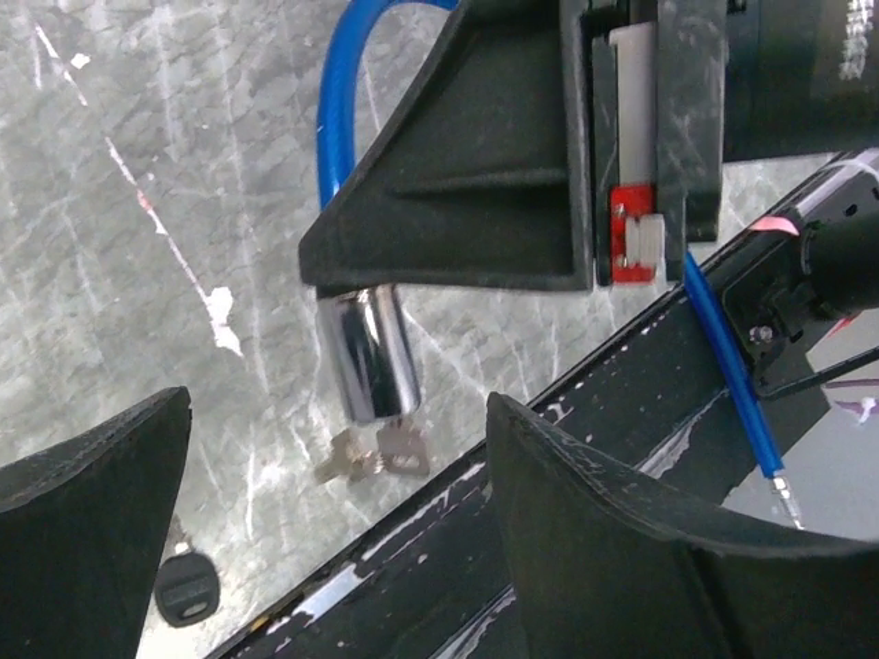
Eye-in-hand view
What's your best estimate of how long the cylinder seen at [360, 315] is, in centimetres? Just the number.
3.8
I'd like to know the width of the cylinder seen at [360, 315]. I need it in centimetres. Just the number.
2.2
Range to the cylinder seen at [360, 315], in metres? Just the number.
0.167
